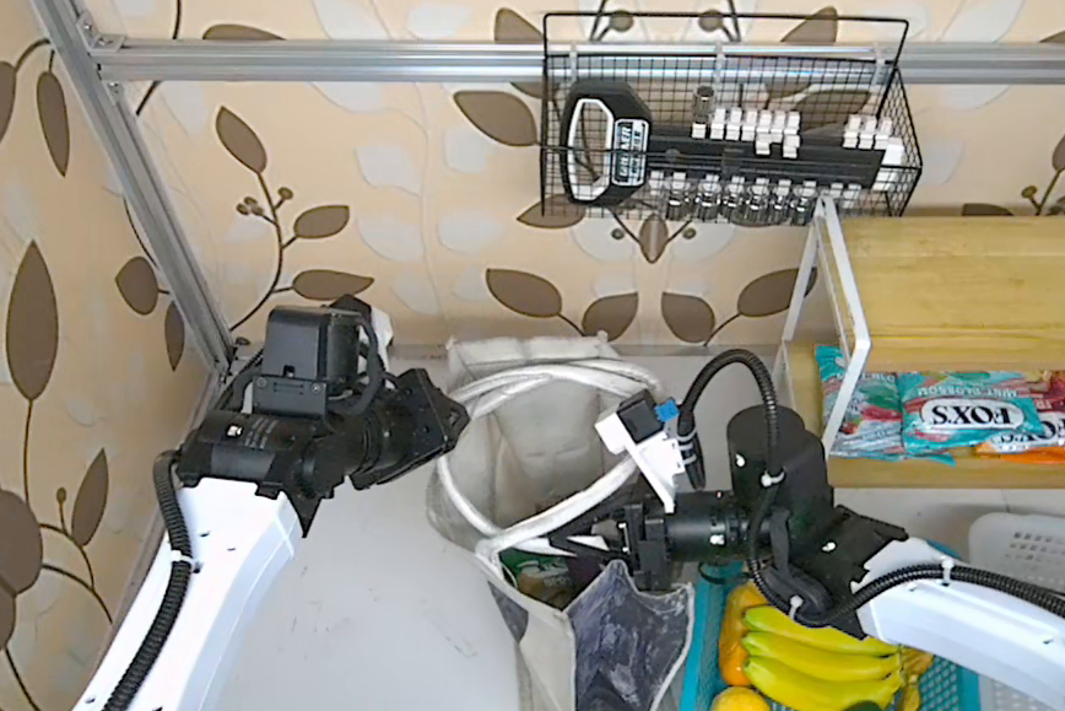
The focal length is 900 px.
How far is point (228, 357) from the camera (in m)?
1.26
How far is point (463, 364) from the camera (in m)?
0.86
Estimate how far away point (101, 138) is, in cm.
98.2
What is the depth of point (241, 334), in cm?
125.5
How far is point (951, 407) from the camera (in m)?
0.89
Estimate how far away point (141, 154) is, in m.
1.02
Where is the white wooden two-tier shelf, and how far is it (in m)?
(982, 294), 0.811 m
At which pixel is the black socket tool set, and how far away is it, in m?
(711, 161), 0.867 m
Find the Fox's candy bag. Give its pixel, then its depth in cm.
(942, 416), 88.5 cm
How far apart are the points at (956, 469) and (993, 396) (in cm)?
8.1
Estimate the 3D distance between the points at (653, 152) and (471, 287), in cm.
39.4
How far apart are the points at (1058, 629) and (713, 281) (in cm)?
74.7
